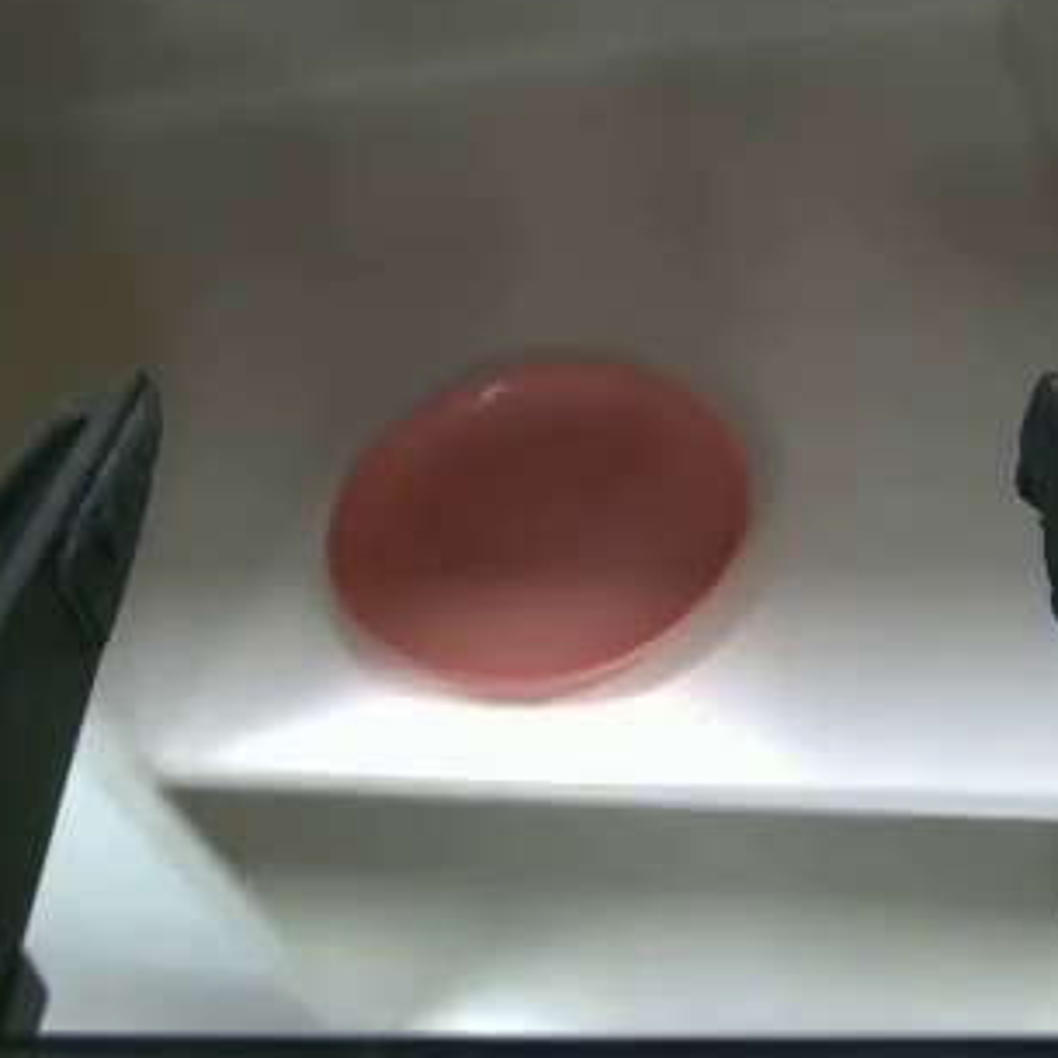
is the deeper pink plate thinner than 4 in across
Yes or no?
no
So how far away from us is the deeper pink plate in this picture? Round it. Tell me briefly.
Around 17 in.
